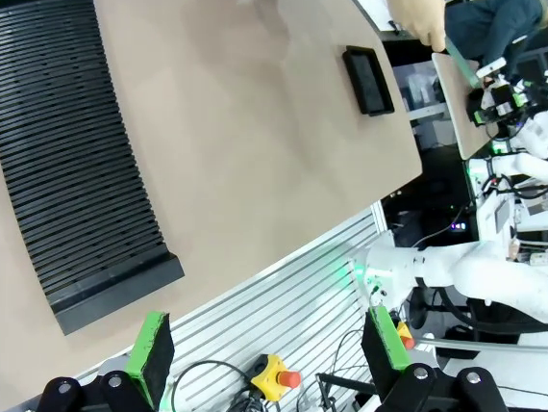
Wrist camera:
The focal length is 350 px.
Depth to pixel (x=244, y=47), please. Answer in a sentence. I'd estimate 62.2 cm.
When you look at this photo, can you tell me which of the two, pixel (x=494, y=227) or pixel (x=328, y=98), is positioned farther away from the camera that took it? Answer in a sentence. Pixel (x=494, y=227) sits farther back.
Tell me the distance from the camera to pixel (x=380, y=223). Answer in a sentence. That's 110.1 cm.
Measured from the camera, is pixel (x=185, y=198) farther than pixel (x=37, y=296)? Yes
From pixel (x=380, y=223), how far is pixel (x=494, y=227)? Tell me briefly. Best guess: 139.2 cm.
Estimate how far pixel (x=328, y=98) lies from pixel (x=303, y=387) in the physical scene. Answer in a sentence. It's about 71.7 cm.
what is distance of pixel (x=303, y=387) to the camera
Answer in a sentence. The depth is 81.9 cm.
